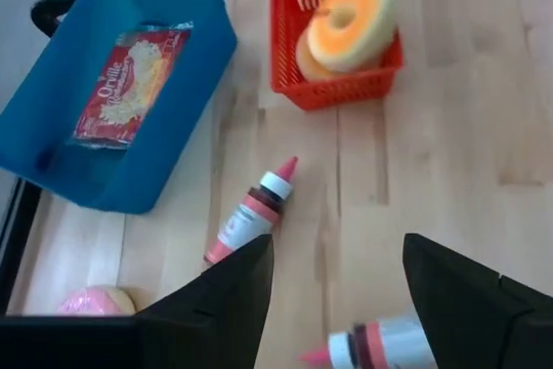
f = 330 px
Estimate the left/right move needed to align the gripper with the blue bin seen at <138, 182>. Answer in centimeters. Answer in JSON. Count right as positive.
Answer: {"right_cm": -17.5}
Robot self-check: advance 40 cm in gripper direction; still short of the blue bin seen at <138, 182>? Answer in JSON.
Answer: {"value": false}
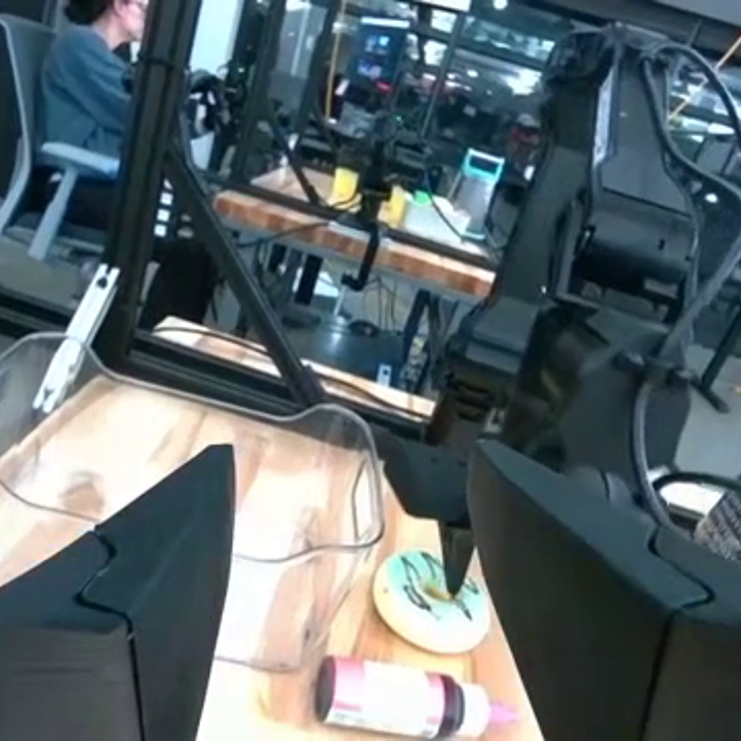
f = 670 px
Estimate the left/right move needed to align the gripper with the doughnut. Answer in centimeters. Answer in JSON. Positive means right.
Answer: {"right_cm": 7.6}
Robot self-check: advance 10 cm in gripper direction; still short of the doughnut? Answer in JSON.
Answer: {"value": true}
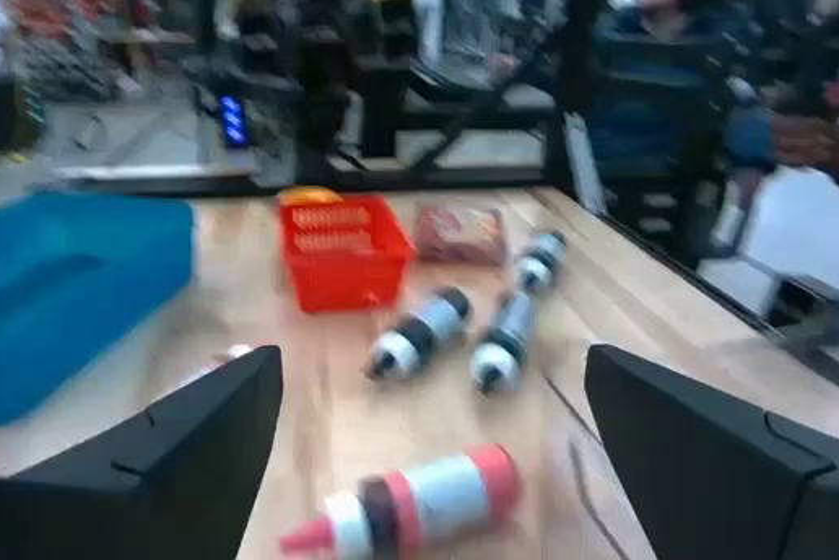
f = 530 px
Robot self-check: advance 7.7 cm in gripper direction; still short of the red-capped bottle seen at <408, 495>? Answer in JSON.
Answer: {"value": true}
